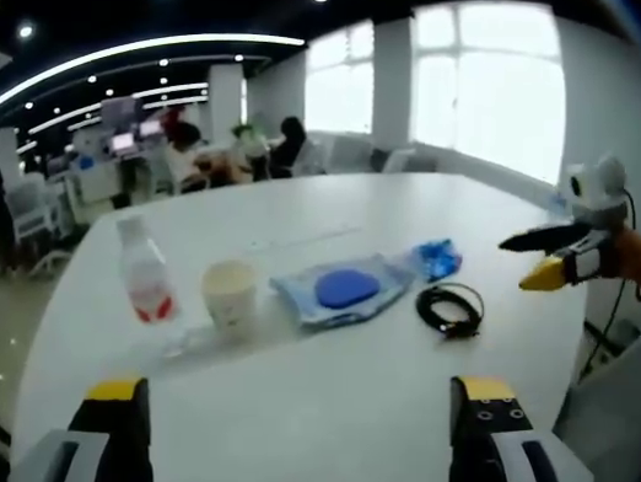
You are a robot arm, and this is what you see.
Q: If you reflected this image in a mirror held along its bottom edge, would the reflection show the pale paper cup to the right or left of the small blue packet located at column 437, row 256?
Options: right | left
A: left
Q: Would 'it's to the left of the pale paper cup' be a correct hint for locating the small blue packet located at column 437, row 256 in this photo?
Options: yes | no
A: no
